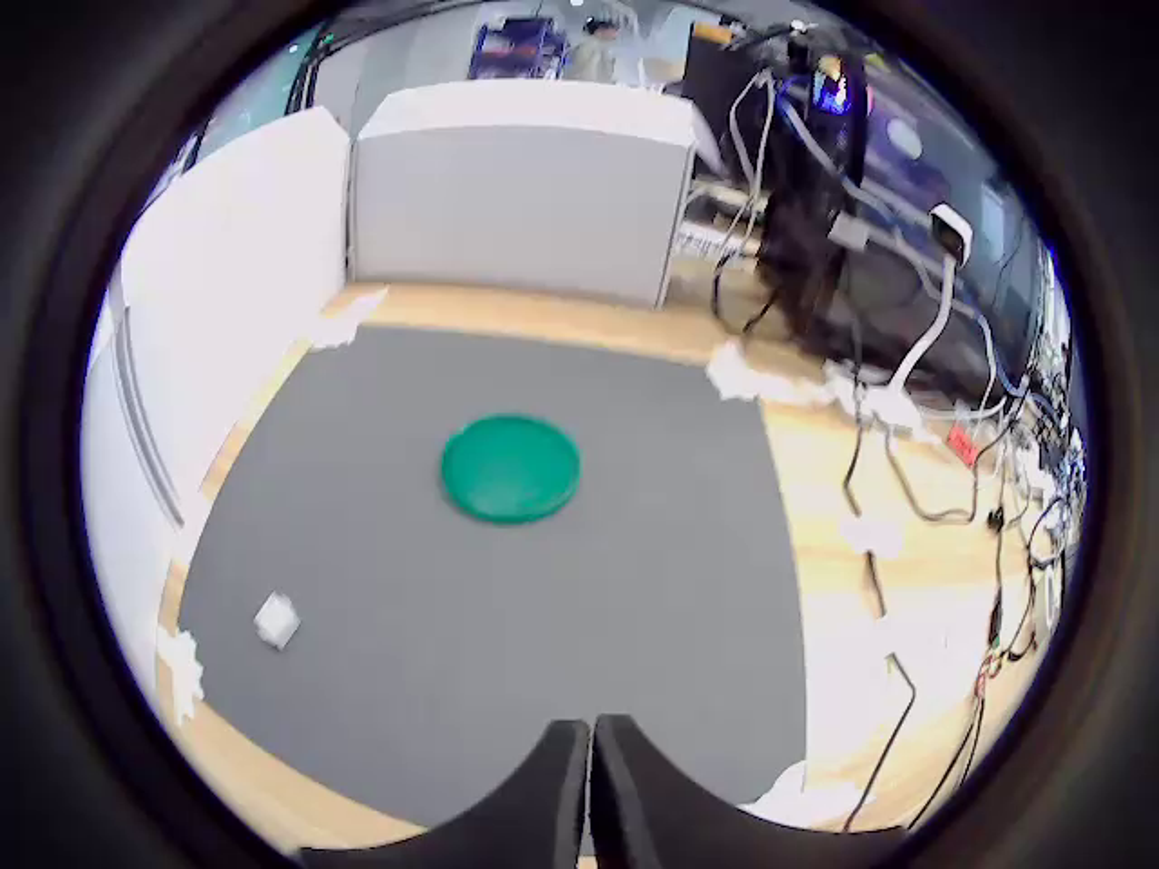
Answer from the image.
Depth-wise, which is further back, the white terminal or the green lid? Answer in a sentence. The green lid is more distant.
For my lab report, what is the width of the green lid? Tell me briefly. Something like 86 mm.
